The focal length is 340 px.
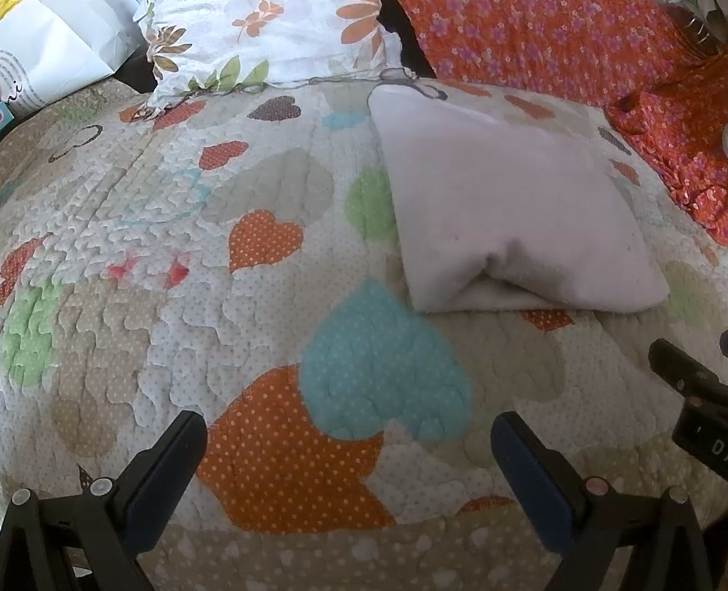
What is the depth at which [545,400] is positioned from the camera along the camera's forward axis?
149 mm

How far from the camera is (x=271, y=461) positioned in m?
0.133

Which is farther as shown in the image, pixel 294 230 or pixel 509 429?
pixel 294 230

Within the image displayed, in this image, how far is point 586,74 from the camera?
1.528ft

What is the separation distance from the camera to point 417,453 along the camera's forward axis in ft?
0.448

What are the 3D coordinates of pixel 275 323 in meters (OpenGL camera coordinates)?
(-0.047, -0.015, -0.176)

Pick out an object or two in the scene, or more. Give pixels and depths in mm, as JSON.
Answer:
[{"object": "pale pink folded cloth", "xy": [507, 206], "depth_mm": 179}, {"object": "heart-patterned quilt", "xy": [190, 277], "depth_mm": 194}]

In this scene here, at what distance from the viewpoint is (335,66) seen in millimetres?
423

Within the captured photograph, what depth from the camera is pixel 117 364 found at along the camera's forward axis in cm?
15.0

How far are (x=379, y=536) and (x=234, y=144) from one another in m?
0.369

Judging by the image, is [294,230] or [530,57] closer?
[294,230]

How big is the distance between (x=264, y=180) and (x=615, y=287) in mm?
281

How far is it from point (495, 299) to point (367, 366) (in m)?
0.080

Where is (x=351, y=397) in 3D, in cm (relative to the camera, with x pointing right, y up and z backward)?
(-0.6, -4.7, -15.2)

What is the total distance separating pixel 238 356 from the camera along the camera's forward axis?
162 millimetres

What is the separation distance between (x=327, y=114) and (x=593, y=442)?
1.330 ft

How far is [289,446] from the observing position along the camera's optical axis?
13.7cm

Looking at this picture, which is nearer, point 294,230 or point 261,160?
point 294,230
